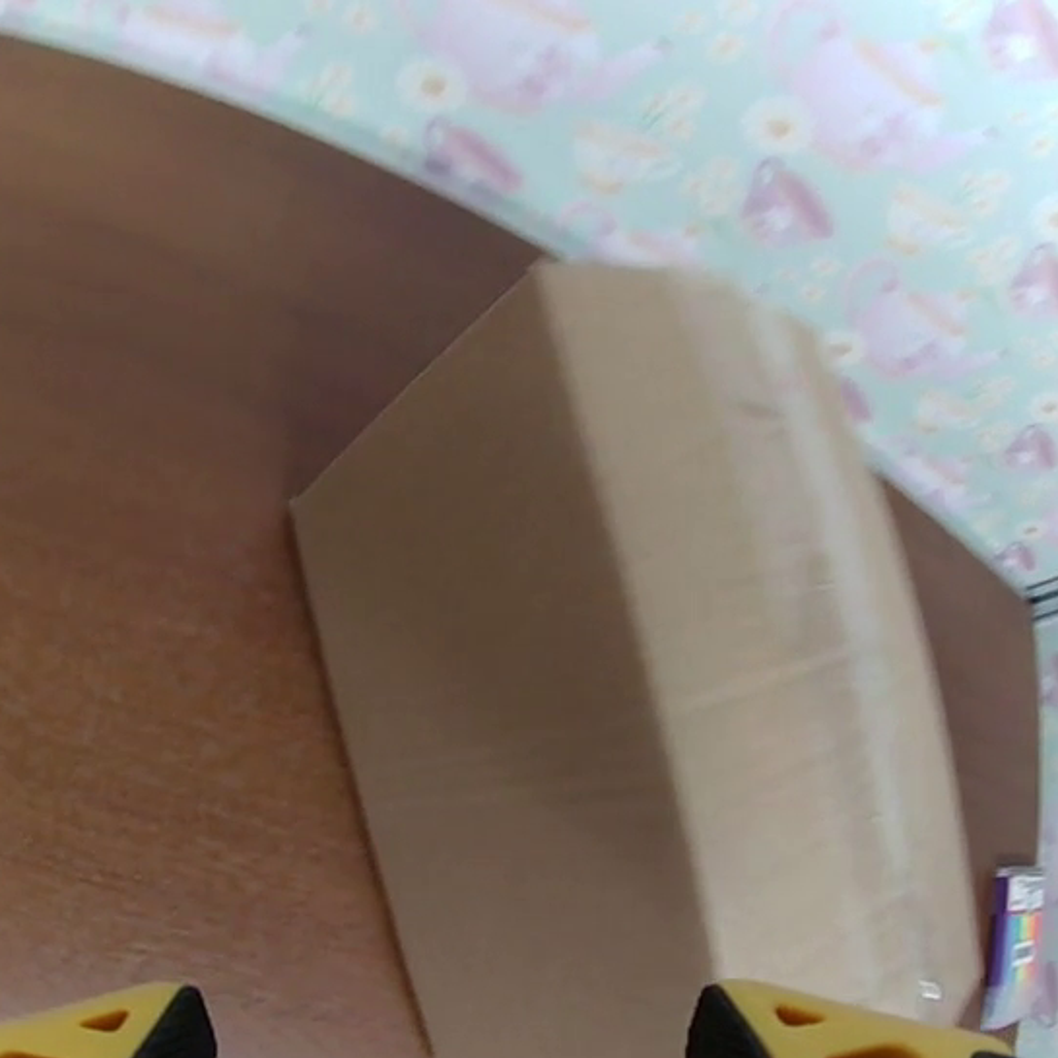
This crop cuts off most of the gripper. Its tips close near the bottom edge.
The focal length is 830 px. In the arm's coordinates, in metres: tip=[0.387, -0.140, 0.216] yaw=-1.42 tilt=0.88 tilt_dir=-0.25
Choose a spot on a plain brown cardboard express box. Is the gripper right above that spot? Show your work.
Plain brown cardboard express box: pixel (608, 583)
Where the gripper would land: (211, 909)
Error right in the picture ≈ 0.060 m
Error up in the picture ≈ 0.081 m
Picture right, in the arm's axes = (cos(yaw), sin(yaw)) = (cos(-1.42), sin(-1.42)) = (0.150, -0.989)
Picture up, in the arm's axes = (-sin(yaw), cos(yaw)) = (0.989, 0.150)
Move = error right × picture right + error up × picture up = 0.060 × (0.150, -0.989) + 0.081 × (0.989, 0.150) = (0.089, -0.047) m
Goal = tip + move = (0.387, -0.140) + (0.089, -0.047) = (0.476, -0.187) m
Distance to move = √(0.089² + (-0.047)²) = 0.101 m
Lined up (within 0.02 m)? 0.101 ≥ 0.02, so no
